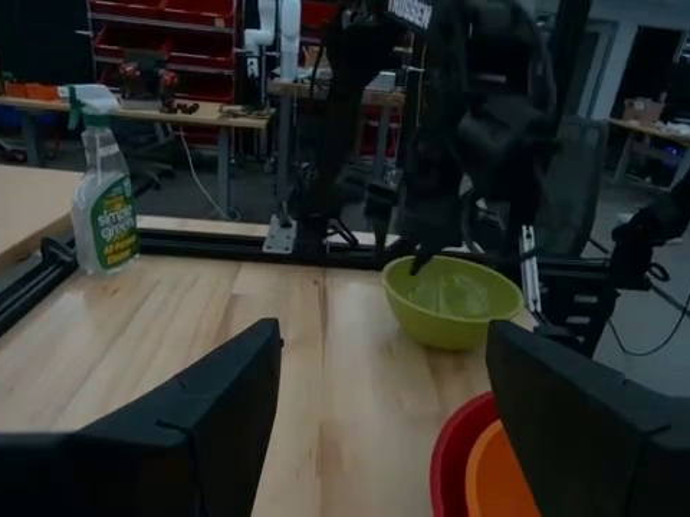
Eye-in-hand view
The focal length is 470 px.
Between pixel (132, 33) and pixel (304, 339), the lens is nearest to pixel (304, 339).
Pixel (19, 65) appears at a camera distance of 3.5 m.
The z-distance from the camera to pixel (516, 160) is 0.4 m.
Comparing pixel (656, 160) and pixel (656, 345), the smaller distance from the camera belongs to pixel (656, 345).
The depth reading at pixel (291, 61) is 2.6 m.
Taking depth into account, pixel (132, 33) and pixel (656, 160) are 4.8 m apart.
